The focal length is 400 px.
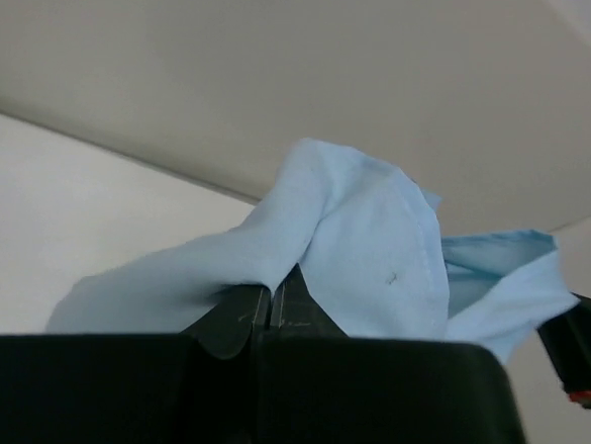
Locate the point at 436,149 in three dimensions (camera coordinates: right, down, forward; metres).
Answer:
(0.235, -0.121, 0.661)

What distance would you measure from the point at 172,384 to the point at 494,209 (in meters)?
0.91

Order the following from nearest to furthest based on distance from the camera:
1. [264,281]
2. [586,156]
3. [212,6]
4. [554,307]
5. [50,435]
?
[50,435], [264,281], [554,307], [212,6], [586,156]

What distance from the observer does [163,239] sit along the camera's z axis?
648 mm

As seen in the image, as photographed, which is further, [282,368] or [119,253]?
[119,253]

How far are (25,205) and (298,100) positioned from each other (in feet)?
1.36

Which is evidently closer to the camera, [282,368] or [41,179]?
[282,368]

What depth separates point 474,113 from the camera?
0.59 m

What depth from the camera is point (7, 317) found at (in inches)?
19.15

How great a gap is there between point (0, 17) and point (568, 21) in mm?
663

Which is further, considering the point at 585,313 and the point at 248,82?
the point at 248,82

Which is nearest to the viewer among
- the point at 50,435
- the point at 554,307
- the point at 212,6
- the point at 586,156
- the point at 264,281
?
the point at 50,435

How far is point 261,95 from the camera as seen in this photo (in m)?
0.56

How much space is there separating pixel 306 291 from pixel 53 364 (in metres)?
0.08

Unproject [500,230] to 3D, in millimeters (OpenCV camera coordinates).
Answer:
(475, 19, 920)

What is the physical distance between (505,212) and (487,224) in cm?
5.2

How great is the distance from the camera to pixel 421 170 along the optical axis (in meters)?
0.71

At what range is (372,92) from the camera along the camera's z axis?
1.808 feet

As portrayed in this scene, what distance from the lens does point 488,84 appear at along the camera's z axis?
53.8 centimetres

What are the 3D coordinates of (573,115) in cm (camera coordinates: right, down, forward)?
(41.4, -15.8, 59.0)

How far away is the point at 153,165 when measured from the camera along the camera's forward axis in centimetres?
69.5

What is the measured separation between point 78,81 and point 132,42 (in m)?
0.12

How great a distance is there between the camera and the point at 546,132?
623 mm
